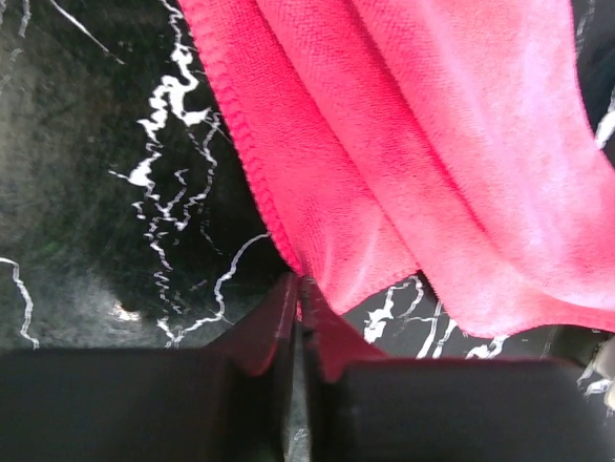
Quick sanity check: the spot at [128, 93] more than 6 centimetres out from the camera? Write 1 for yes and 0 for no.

1

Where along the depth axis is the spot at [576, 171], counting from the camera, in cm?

About 17.4 centimetres.

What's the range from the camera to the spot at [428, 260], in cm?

About 16.3 centimetres.

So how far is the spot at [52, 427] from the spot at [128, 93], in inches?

About 3.9 inches.

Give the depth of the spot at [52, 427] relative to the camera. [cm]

About 3.0 centimetres.

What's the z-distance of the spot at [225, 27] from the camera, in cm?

About 11.2 centimetres.

